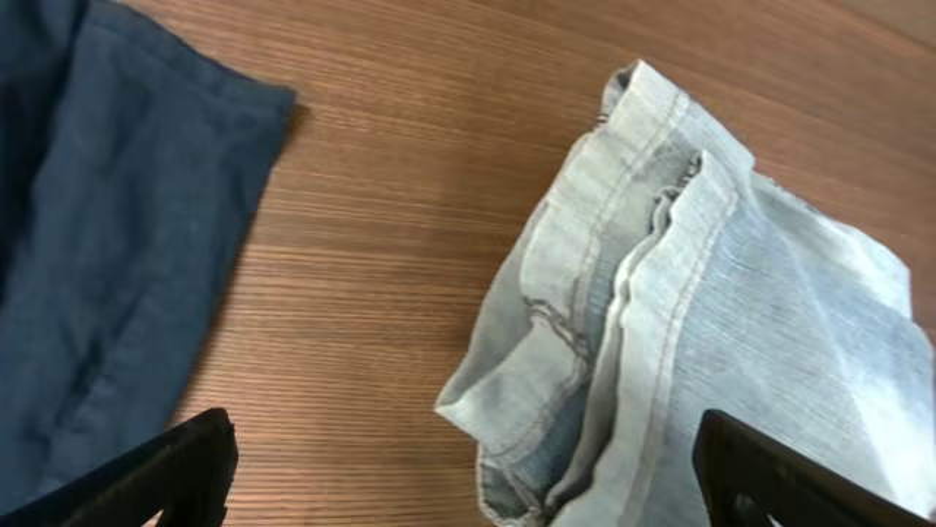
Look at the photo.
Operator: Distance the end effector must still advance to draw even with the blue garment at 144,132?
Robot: 11.9cm
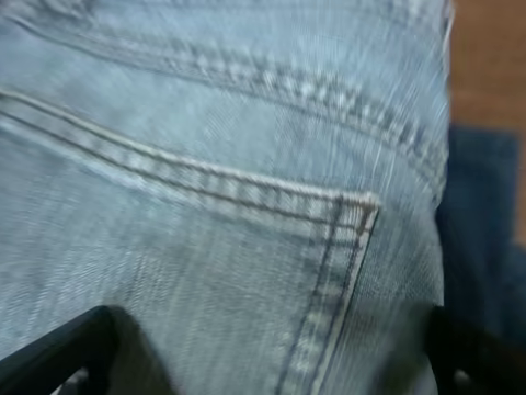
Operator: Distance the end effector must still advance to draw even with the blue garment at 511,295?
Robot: 3.8cm
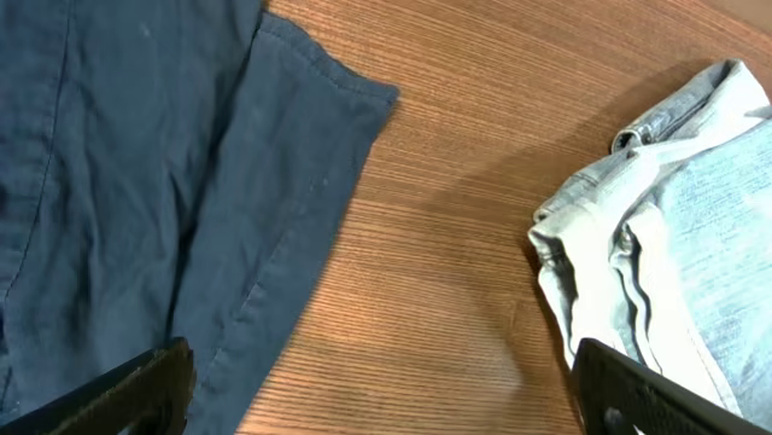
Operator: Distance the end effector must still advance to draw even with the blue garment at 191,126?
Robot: 11.5cm
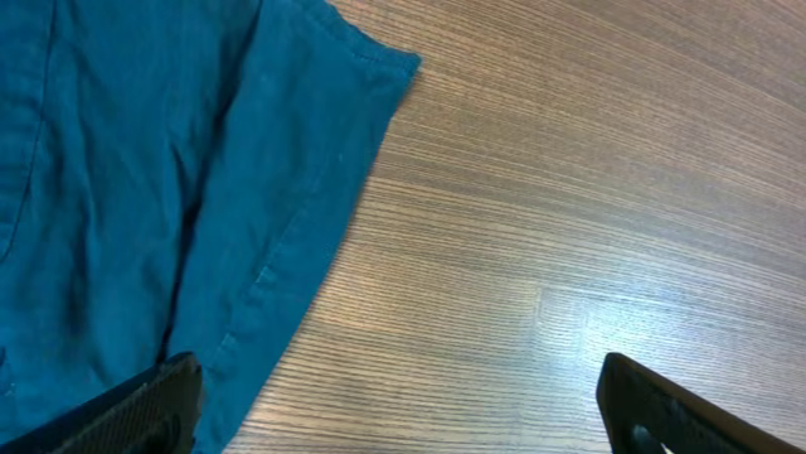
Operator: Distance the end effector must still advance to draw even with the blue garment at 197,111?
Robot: 11.2cm
